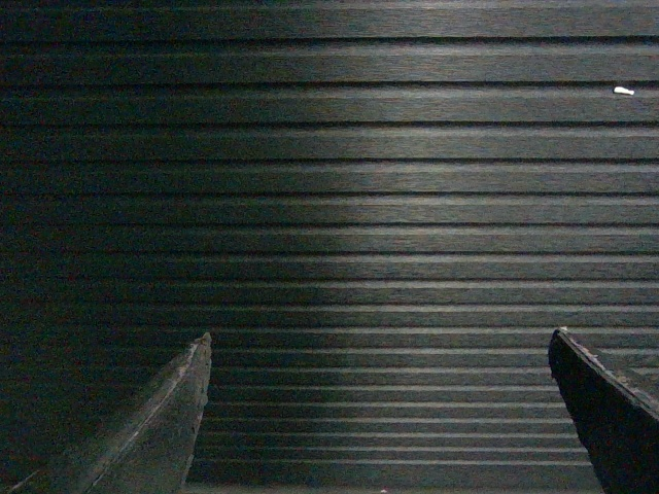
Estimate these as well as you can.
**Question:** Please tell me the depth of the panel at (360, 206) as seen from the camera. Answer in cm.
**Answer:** Approximately 28.5 cm

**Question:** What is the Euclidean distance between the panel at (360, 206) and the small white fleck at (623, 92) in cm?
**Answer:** Approximately 17.1 cm

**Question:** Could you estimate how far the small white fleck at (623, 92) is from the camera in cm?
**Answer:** Approximately 24.6 cm

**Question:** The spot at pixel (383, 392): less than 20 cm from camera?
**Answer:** No

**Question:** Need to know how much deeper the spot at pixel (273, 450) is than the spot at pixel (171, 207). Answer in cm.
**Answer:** Approximately 12.9 cm

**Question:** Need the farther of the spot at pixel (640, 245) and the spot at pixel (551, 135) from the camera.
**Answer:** The spot at pixel (640, 245)

